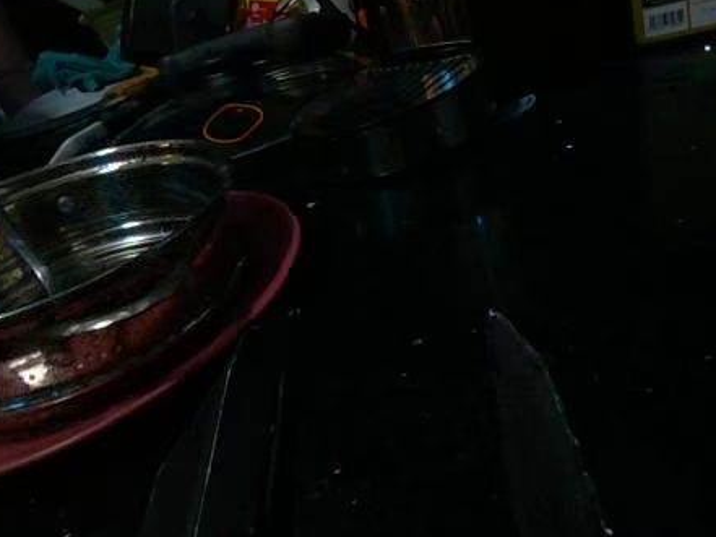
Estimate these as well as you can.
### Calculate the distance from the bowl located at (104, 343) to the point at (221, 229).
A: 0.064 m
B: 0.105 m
A

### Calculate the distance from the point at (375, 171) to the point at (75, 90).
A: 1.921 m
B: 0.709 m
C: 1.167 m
B

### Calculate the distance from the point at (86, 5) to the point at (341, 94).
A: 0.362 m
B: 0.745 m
B

